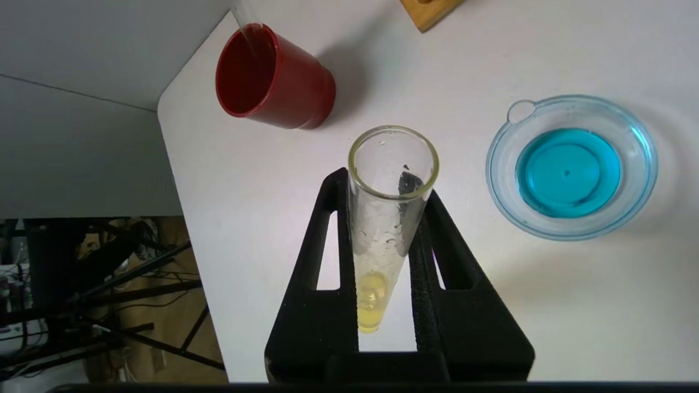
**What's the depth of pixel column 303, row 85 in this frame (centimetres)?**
About 31.1 cm

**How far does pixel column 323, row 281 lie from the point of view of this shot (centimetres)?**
About 35.9 cm

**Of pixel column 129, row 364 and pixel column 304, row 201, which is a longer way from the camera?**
Pixel column 129, row 364

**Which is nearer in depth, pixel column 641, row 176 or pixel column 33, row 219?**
Pixel column 641, row 176

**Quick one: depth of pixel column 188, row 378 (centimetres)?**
About 177.1 cm

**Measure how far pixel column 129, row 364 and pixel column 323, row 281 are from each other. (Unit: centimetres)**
About 236.6 cm

